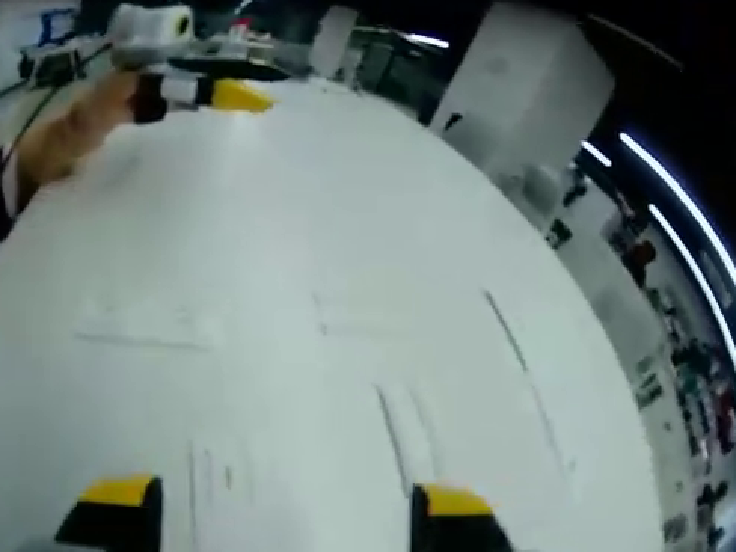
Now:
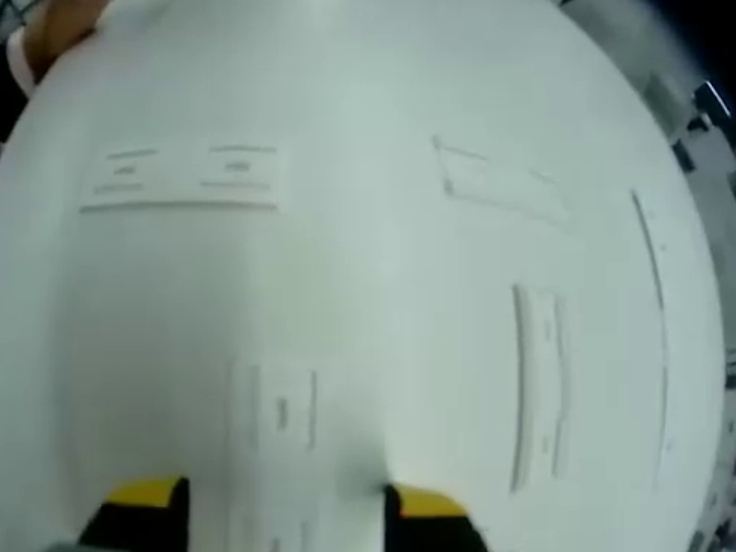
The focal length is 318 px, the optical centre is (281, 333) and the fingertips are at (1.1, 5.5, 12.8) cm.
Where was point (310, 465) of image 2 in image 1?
[255, 515]
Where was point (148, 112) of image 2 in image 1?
[120, 269]
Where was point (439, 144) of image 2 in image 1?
[317, 299]
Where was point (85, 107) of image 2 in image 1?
[69, 251]
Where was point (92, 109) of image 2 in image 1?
[75, 254]
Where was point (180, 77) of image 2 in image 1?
[141, 245]
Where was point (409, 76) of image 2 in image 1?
[299, 249]
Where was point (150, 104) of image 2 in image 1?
[120, 263]
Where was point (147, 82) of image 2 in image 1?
[117, 243]
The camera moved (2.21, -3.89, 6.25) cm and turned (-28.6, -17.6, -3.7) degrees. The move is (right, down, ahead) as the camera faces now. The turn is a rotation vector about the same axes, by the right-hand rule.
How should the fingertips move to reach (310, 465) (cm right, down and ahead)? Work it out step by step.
Match in image 1: (255, 515)
Lens distortion: too large to triangulate
Depth ~ 11.8 cm
Right of the camera ~ 1.2 cm
Down from the camera ~ 5.2 cm
From the fingertips = (right, down, depth) - fingertips = (1.2, 5.2, 11.8) - (1.1, 5.5, 12.8) = (0.1, -0.3, -1.0) cm
Between the fingers? yes
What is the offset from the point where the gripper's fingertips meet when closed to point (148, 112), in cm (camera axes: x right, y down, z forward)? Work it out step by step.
Match in image 1: (120, 269)
Lens distortion: too large to triangulate
Depth ~ 13.6 cm
Right of the camera ~ -7.6 cm
Down from the camera ~ -12.6 cm
From the fingertips = (right, down, depth) - fingertips = (-7.6, -12.6, 13.6) - (1.1, 5.5, 12.8) = (-8.7, -18.1, 0.8) cm
Between the fingers? no
